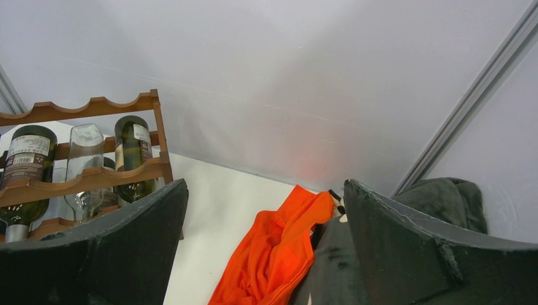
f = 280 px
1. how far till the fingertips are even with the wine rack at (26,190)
13.2 cm
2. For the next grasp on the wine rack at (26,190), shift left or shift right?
left
